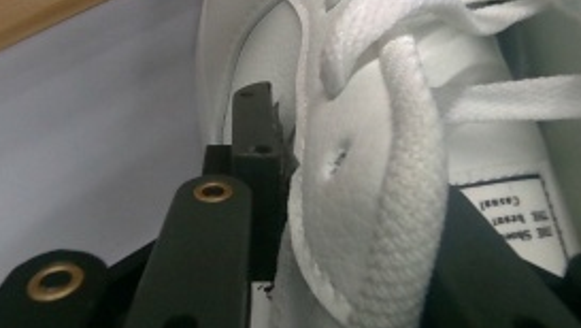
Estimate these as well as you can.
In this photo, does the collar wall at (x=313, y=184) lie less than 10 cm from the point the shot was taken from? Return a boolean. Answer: True
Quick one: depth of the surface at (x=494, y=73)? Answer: 9.3 cm
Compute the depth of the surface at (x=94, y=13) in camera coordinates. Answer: 18.8 cm
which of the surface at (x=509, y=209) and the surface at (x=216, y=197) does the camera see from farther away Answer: The surface at (x=509, y=209)
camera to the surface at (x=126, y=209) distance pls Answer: 15.6 cm
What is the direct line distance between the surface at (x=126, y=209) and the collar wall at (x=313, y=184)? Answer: 10.0 cm
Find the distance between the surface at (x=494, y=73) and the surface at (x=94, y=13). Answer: 16.3 cm
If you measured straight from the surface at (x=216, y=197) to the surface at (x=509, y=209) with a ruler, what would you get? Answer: 6.3 cm
